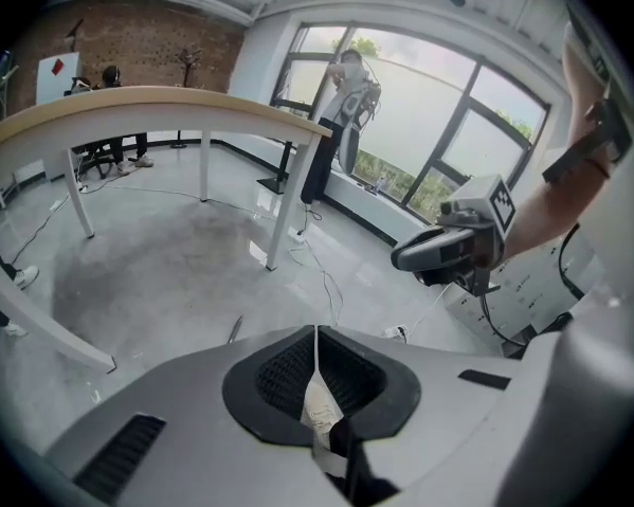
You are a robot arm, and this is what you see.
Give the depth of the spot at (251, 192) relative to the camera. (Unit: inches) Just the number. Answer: 60.3
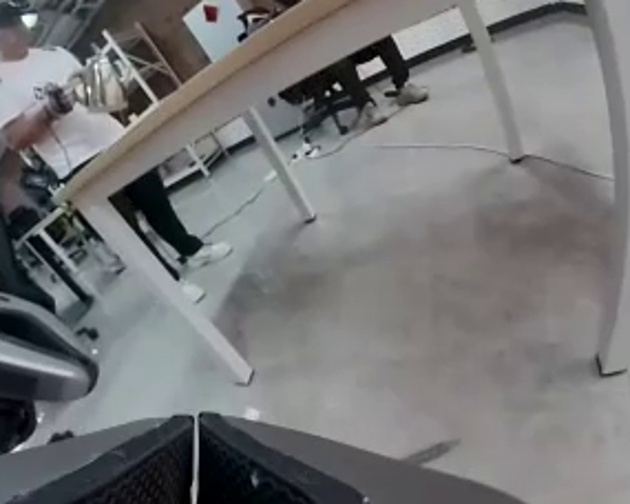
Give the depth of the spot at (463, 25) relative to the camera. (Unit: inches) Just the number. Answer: 107.0
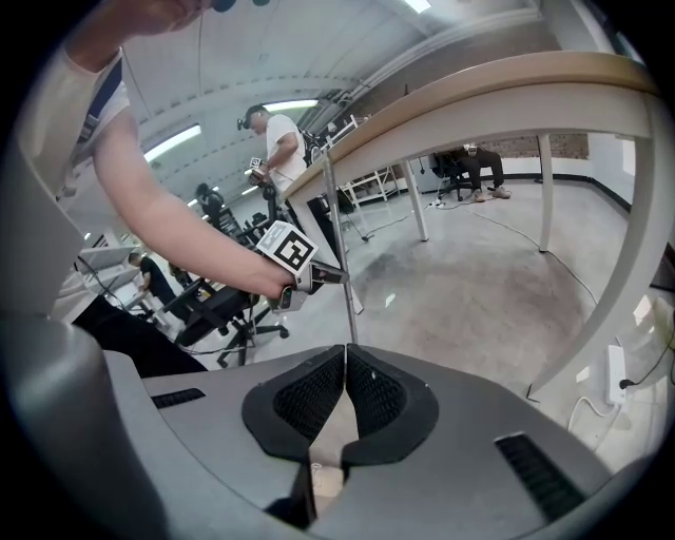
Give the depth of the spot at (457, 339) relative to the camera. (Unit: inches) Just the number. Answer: 21.3
